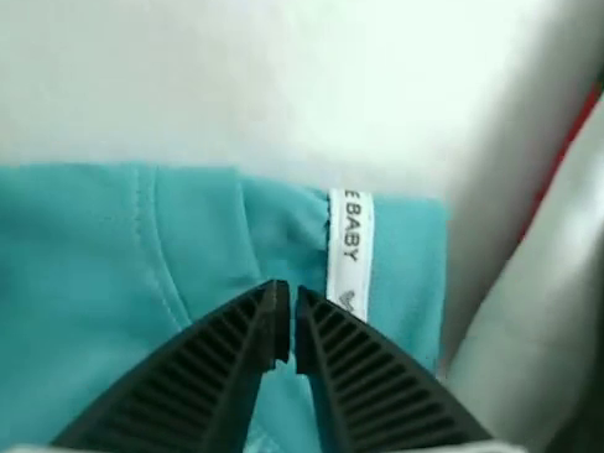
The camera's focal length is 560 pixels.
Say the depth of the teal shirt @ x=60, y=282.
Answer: 5.5 inches
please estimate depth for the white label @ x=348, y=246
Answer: 5.2 inches
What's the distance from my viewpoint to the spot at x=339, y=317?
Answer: 4.6 inches
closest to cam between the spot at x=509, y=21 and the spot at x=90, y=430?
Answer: the spot at x=90, y=430
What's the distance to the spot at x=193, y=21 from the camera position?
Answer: 5.0 inches
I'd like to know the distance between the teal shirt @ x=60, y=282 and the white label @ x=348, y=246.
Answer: 2.8 inches
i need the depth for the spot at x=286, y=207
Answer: 5.3 inches
